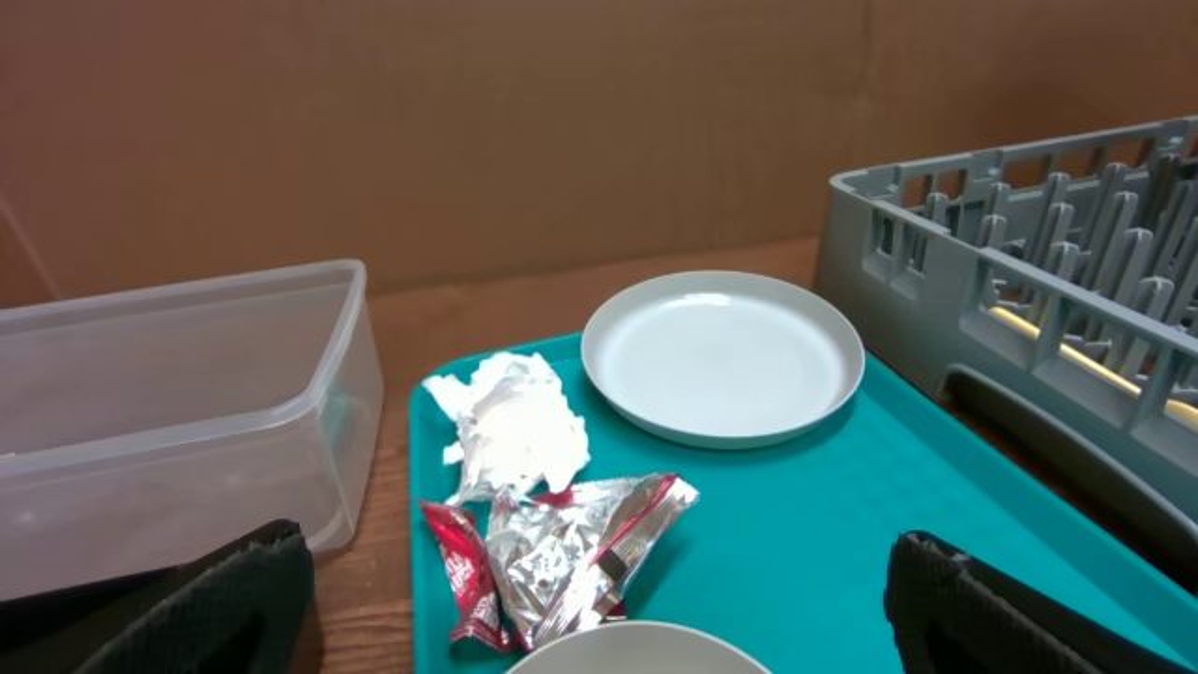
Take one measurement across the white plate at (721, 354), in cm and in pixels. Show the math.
Physical size ≈ 18.7 cm
Edge pixels: (584, 360), (863, 360)
Size in pixels = 863 - 584 = 279 px
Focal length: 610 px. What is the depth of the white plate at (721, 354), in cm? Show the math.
Distance from the camera = focal length × physical size / size in pixels = 610 × 18.7 / 279 = 40.9 cm
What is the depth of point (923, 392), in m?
0.399
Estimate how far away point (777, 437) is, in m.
0.355
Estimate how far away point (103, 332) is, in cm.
39.6
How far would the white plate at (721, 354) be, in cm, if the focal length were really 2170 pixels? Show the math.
Distance from the camera = focal length × physical size / size in pixels = 2170 × 18.7 / 279 = 145.4 cm
